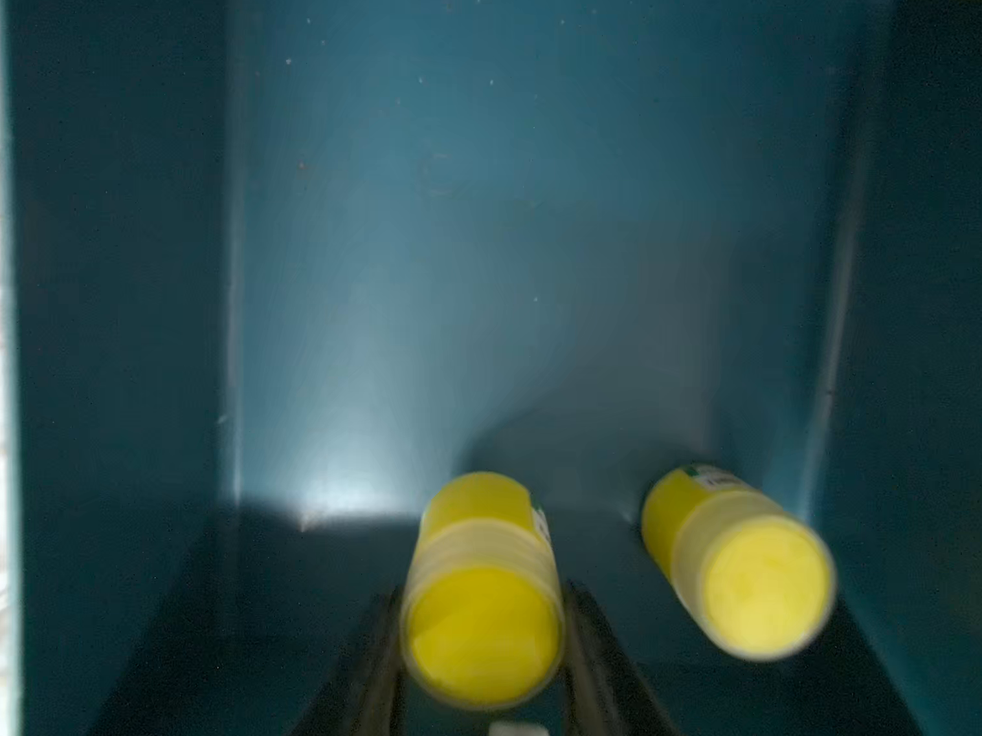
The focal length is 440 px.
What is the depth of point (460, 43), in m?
0.121
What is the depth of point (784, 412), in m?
0.133
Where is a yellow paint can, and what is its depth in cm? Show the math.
Location: (479, 616)
Edge pixels: (403, 591), (560, 591)
Apparent span = 560 - 403 = 157 px
Actual span ~ 2.9 cm
Depth = focal length * actual span / apparent span = 440 * 2.9 / 157 = 8.1 cm
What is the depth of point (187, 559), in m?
0.115
